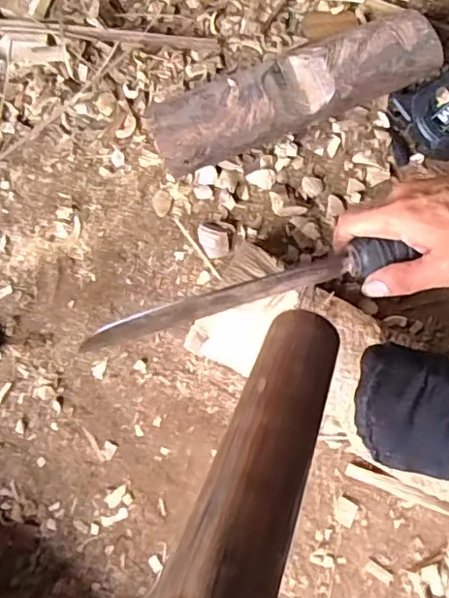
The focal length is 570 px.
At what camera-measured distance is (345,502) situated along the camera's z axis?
21.02 inches

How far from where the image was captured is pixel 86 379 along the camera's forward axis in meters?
0.543

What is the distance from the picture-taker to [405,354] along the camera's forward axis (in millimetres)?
475

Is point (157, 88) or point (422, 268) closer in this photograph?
point (422, 268)

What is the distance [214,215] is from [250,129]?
95mm

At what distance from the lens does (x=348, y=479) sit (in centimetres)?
53.6

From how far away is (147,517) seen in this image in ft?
1.760

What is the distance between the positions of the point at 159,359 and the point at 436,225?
0.288 m

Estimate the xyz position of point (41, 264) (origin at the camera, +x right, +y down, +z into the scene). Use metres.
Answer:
(-0.176, -0.037, 0.549)

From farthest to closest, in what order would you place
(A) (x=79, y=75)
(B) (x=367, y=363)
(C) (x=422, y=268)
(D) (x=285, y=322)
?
1. (A) (x=79, y=75)
2. (B) (x=367, y=363)
3. (D) (x=285, y=322)
4. (C) (x=422, y=268)

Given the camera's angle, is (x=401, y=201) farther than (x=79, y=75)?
No

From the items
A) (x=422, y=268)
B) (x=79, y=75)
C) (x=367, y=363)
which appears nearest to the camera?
(x=422, y=268)

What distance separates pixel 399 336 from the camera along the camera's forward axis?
0.501 m

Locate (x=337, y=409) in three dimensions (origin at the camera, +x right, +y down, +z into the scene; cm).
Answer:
(9.8, 9.1, 50.5)

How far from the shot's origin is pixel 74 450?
53.9 cm

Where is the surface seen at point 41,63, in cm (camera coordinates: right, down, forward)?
(-18.2, -23.6, 53.7)

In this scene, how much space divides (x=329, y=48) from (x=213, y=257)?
22.2cm

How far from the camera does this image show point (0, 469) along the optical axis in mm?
529

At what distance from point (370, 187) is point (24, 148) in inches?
13.54

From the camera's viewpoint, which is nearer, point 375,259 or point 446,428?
point 375,259

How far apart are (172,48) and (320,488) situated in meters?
0.443

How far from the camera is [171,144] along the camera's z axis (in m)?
0.489

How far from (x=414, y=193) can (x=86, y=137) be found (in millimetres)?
327
